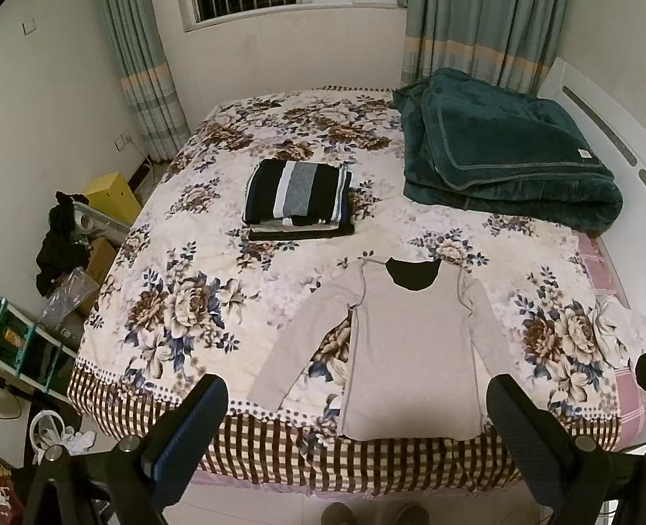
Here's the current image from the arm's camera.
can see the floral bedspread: Yes
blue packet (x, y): Not in frame
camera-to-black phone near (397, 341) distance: Can't see any black phone
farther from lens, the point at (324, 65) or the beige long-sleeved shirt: The point at (324, 65)
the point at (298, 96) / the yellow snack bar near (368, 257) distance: Yellow snack bar not visible
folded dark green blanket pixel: (502, 152)
